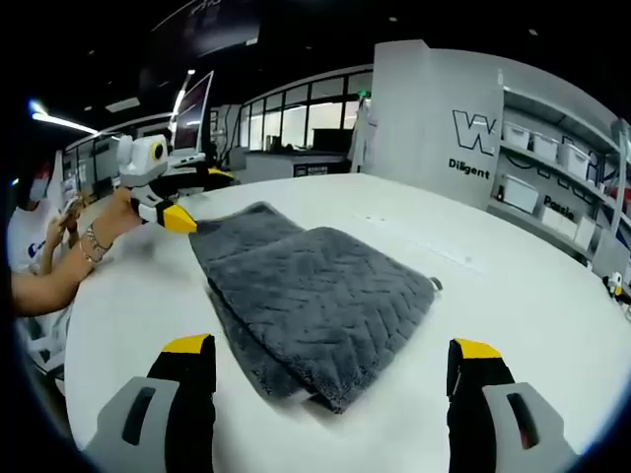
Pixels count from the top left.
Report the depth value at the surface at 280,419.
0.3 feet
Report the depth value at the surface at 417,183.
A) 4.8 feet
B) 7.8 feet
B
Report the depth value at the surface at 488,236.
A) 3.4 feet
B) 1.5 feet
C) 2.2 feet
B
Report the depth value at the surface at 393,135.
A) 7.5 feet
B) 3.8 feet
A
